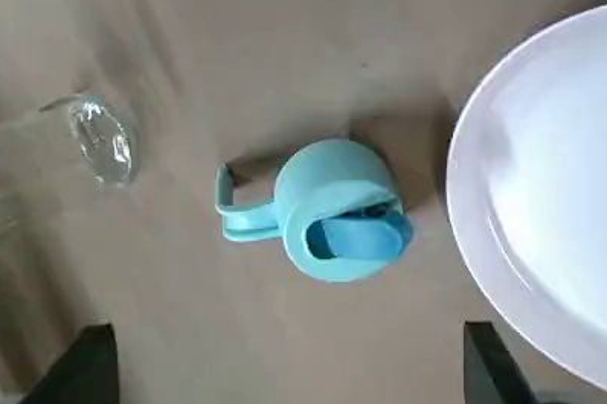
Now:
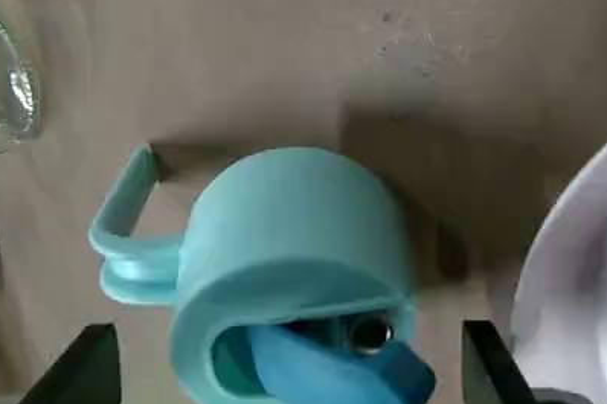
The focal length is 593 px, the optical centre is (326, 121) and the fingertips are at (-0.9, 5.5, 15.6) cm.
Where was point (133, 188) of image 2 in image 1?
[225, 189]
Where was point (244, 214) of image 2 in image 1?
[306, 173]
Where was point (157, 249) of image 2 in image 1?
[259, 207]
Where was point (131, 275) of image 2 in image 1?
[245, 226]
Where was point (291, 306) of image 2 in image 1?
[339, 207]
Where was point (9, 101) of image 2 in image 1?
[110, 159]
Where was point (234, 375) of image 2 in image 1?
[319, 250]
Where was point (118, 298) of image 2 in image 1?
[240, 240]
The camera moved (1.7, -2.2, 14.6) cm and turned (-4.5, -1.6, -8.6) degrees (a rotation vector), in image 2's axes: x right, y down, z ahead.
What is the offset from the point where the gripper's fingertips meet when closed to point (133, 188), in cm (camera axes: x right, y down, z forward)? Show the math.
Same point in image 1: (225, 189)
Lens distortion: small
Corrected for the turn = (225, 189) rotated by (4.5, 1.6, 8.6) degrees = (237, 128)
Parallax in x = 237 - 133 = 104 px
Pixels from centre = 237 - 326 = -89 px
Depth = (focal length · move right - pixels from centre · move ahead) / parallax = (593 · 1.7 - (-89) · 14.6) / 104 = (1008.1 - (-1299.4)) / 104 = 2307.5 / 104 = 22.2 cm
Right of the camera = (x - centre x) · depth / focal length = (133 - 326) · 22.2 / 593 = -7.2 cm
Down from the camera = (y - centre y) · depth / focal length = (188 - 121) · 22.2 / 593 = 2.5 cm
From the fingertips = (right, down, depth) - fingertips = (-7.2, 2.5, 22.2) - (-0.9, 5.5, 15.6) = (-6.3, -3.0, 6.6) cm
If I closed now, would that point be between the fingertips? no
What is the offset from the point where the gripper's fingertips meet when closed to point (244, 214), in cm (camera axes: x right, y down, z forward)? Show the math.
Same point in image 1: (306, 173)
Lens distortion: small
Corrected for the turn = (306, 173) rotated by (4.5, 1.6, 8.6) degrees = (319, 124)
Parallax in y = 124 - 214 = -90 px
Pixels from centre = 124 - 121 = 3 px
Depth = (focal length · move down - pixels from centre · move ahead) / parallax = (593 · (-2.2) - 3 · 14.6) / (-90) = (-1304.6 - 43.8) / (-90) = -1348.4 / (-90) = 15.0 cm
Right of the camera = (x - centre x) · depth / focal length = (244 - 326) · 15.0 / 593 = -2.1 cm
Down from the camera = (y - centre y) · depth / focal length = (214 - 121) · 15.0 / 593 = 2.4 cm
From the fingertips = (right, down, depth) - fingertips = (-2.1, 2.4, 15.0) - (-0.9, 5.5, 15.6) = (-1.2, -3.1, -0.6) cm
If I closed now, would that point be between the fingertips? no
